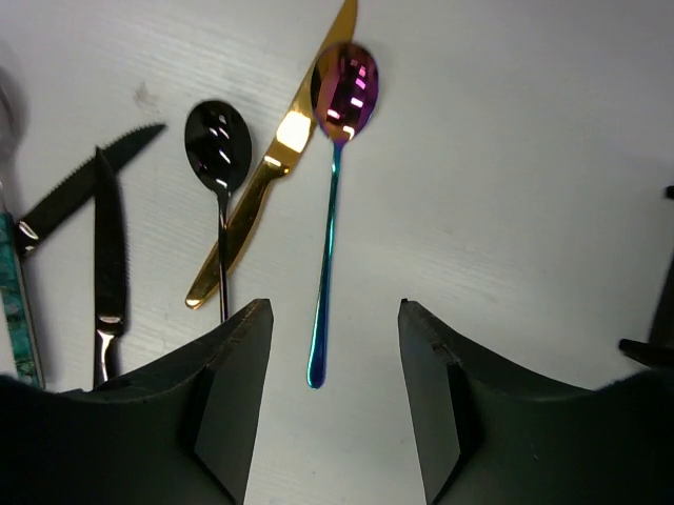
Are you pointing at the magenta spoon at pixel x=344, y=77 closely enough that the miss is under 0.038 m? Yes.
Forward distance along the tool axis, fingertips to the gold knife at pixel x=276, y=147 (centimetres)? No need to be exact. 13
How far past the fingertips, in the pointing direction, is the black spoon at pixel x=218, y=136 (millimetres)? 117
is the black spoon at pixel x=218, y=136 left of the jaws Yes.
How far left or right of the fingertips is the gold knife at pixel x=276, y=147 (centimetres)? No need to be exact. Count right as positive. -4
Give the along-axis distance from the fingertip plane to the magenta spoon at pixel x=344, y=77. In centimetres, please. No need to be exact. 14
